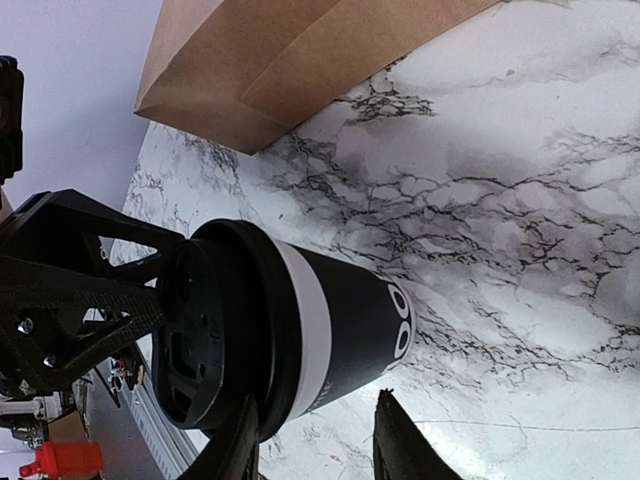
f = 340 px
> Report the depth value at point column 182, row 257. In m, please. Leave out the unit.
0.121
> Report the depth value at point column 484, row 249. In m, please. Leave out the unit.
0.169
> Report the depth value at point column 204, row 292. In m, please. Leave out the unit.
0.107
> Report the depth value at point column 197, row 452. In m, please. Leave out the unit.
0.321
